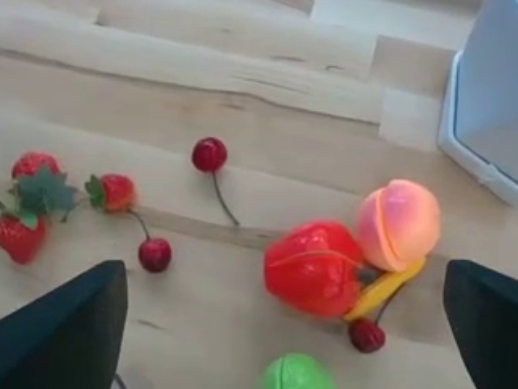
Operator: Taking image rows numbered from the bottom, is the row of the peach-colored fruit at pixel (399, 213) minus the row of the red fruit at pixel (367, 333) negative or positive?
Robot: Positive
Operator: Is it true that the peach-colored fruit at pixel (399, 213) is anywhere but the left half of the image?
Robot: Yes
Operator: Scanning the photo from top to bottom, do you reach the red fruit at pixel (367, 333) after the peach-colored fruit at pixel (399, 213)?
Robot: Yes
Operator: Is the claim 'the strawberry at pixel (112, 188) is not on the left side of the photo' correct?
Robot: No
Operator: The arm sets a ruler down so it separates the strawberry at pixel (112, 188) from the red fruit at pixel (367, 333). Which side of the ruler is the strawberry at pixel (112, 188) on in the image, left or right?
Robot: Left
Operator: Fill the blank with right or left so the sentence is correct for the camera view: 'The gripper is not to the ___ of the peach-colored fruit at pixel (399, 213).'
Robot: Right
